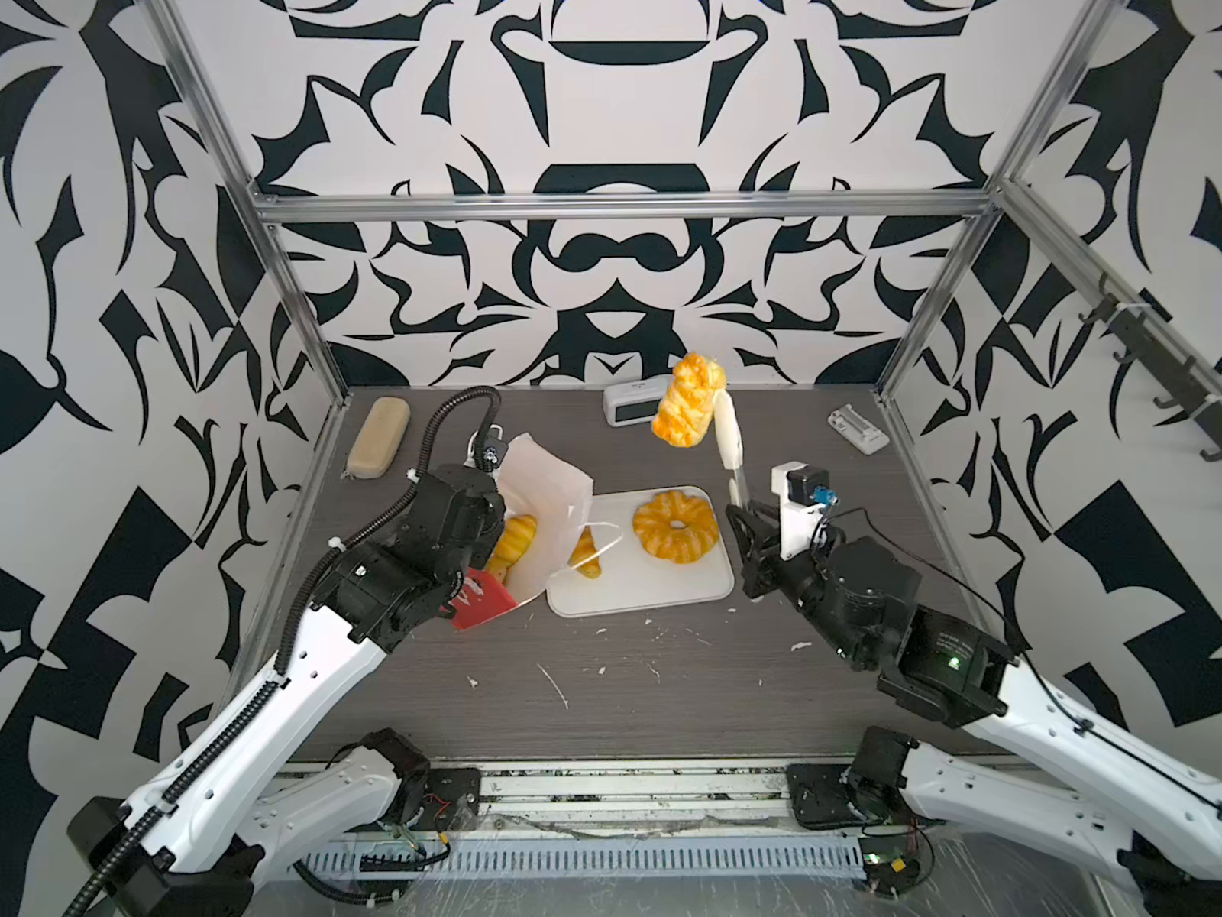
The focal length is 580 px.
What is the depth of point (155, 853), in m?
0.372
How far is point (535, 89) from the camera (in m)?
0.833
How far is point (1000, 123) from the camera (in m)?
0.881
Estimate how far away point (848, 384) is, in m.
1.270
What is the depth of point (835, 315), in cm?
114.6
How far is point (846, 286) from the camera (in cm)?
108.8
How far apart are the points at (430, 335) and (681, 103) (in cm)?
61.6
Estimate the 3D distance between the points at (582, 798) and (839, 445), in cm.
78.8
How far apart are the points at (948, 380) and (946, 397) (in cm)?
3.3
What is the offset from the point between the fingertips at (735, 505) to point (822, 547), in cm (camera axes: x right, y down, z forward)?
7.4, 3.7, -6.5
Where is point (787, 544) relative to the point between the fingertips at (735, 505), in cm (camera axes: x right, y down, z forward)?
2.4, 2.8, -10.4
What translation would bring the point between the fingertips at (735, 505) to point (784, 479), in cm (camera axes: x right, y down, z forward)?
1.8, -3.6, -11.4
